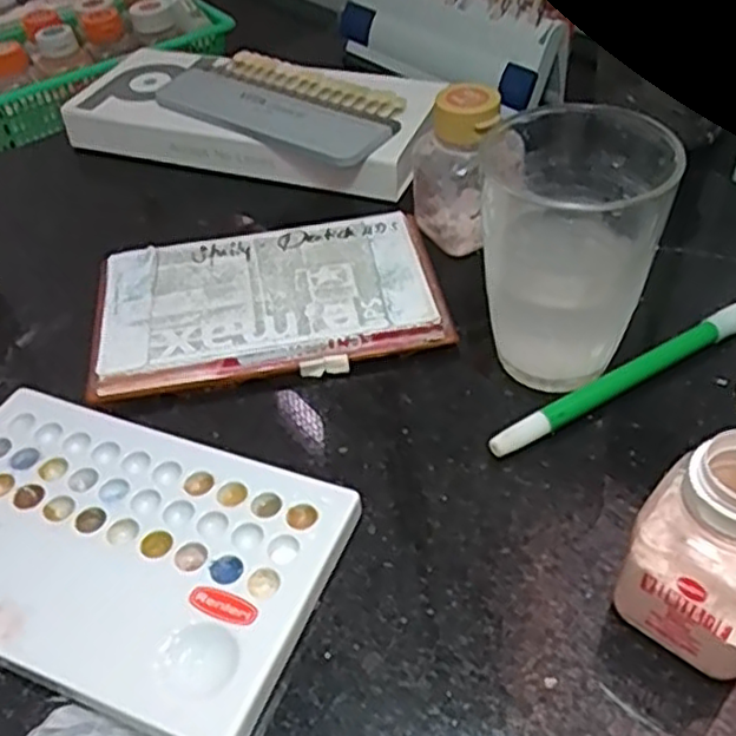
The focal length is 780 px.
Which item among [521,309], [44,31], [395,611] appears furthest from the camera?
[44,31]

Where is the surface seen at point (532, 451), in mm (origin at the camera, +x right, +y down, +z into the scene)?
(61, 31, 289)

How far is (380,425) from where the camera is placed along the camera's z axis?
306mm

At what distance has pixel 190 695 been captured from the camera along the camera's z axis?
0.225m

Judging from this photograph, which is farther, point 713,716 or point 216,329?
point 216,329

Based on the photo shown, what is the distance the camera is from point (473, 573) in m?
0.257

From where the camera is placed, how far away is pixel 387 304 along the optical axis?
33.5 cm

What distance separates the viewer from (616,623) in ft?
0.792

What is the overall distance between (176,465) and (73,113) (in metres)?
0.280

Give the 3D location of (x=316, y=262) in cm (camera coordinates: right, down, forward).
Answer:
(-2.4, -4.9, 35.9)

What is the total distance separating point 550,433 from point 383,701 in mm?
115

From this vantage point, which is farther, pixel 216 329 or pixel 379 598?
pixel 216 329

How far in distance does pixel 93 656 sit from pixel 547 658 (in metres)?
0.137

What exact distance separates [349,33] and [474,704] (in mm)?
451

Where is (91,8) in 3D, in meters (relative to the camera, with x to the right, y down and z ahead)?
(-0.220, -0.286, 0.622)

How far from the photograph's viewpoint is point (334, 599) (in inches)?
9.95

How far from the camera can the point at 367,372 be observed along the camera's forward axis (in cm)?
32.7

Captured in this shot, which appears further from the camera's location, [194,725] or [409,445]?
[409,445]

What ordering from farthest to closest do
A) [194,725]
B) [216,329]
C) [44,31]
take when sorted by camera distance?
[44,31]
[216,329]
[194,725]

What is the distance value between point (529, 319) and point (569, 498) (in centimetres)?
6.6

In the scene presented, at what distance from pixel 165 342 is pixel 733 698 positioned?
0.785 ft

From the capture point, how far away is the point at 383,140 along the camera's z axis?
1.315 ft

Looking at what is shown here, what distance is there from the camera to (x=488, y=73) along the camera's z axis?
46.5 centimetres
